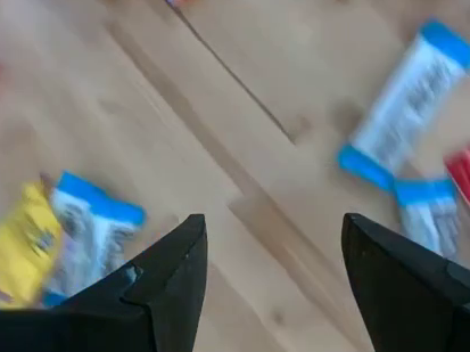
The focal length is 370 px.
(1) Which sideways error, right or left from the camera's view, does the gripper have when the yellow packet at (25, 246) is the reference?
Solution: Right.
(2) Which image half, left or right, should the arm drop a lid in so it shares a side with the yellow packet at (25, 246)?
Solution: Left.
